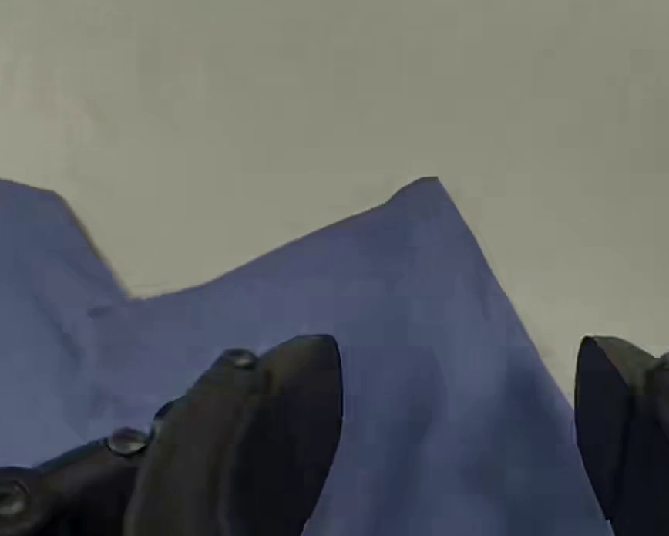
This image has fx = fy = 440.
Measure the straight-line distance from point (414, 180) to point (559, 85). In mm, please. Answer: 98
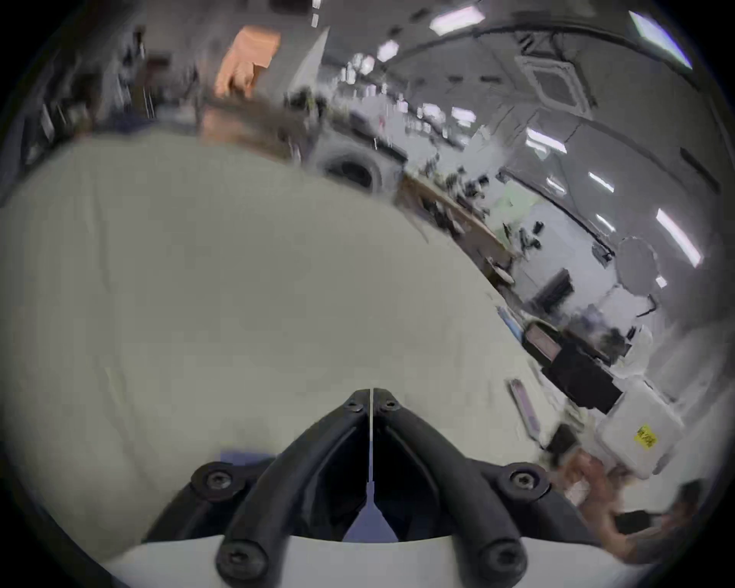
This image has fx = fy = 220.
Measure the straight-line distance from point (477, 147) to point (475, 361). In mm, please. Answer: 7223
